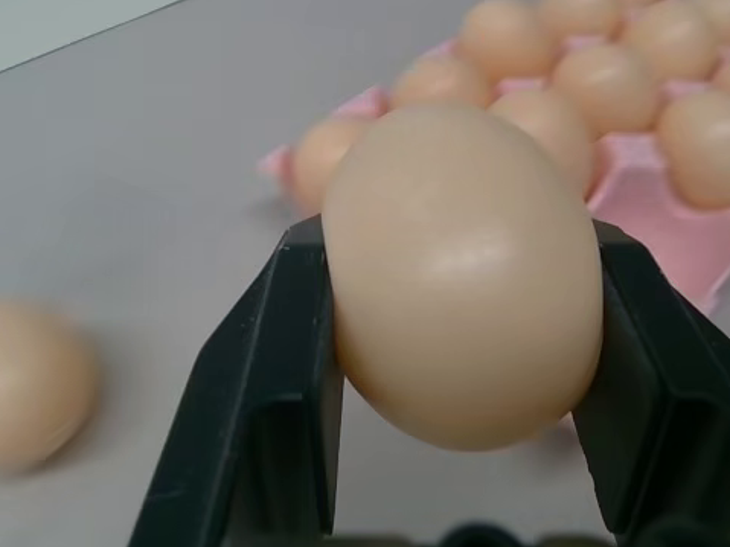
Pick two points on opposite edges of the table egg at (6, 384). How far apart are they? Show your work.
True size ≈ 4.1 cm
Opposite edges: (6, 302), (6, 473)
Apparent size = 473 − 302 = 171 px
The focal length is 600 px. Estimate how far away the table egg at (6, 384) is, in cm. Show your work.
Depth = focal length × true size / apparent size = 600 × 4.1 / 171 = 14.4 cm
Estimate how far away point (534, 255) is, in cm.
7.0
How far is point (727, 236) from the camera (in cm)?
18.0
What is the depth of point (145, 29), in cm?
30.2
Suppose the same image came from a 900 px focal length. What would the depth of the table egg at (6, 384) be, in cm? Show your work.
Depth = focal length × true size / apparent size = 900 × 4.1 / 171 = 21.6 cm
